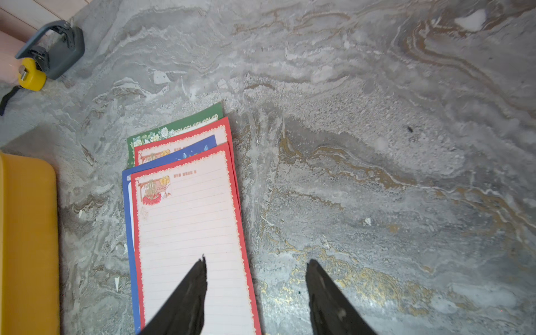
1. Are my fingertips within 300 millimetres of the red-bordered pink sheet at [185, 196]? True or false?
True.
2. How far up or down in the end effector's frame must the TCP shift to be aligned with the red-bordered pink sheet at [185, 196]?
Down by 58 millimetres.
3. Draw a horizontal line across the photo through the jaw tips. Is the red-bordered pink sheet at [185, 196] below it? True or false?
False.
